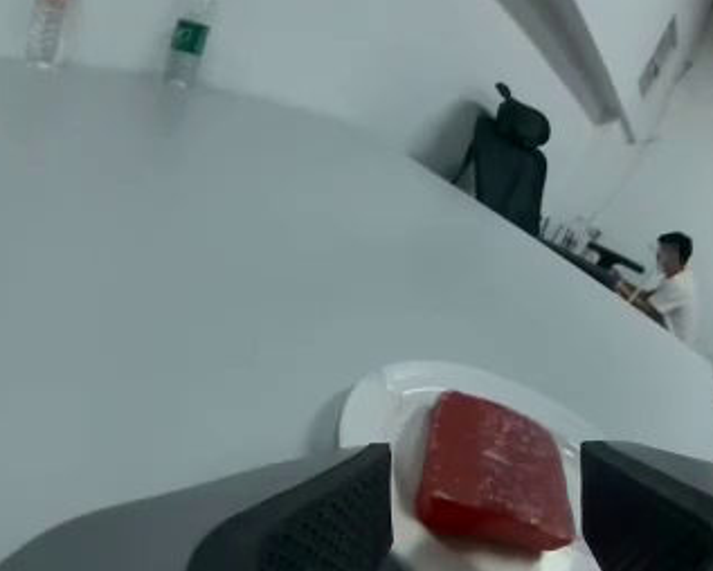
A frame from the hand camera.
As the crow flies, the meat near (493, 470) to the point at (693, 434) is 24.0 cm.
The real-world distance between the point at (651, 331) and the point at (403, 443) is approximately 45.3 cm.
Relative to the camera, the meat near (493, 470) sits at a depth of 11.4 cm.
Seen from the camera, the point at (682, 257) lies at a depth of 133.0 cm.
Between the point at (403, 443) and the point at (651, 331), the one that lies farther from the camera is the point at (651, 331).
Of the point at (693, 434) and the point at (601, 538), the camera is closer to the point at (601, 538).
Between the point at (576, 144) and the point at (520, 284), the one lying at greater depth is the point at (576, 144).
